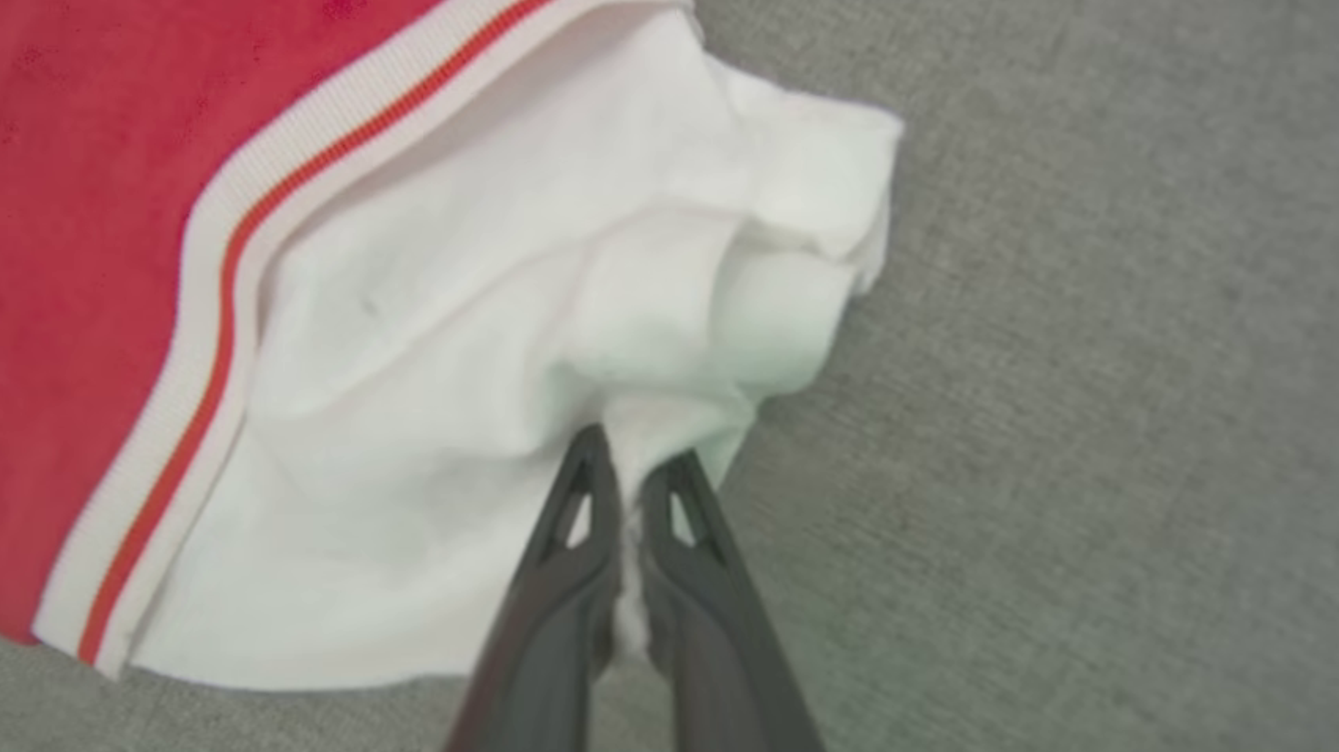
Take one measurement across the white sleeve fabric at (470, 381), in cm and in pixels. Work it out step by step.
Physical span ≈ 14.4 cm
Opposite edges: (143, 633), (836, 101)
Span in the image = sqrt((836 - 143)^2 + (633 - 101)^2) = 874 px
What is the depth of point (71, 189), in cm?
13.3
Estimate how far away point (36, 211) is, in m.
0.13
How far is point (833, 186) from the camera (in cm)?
11.5
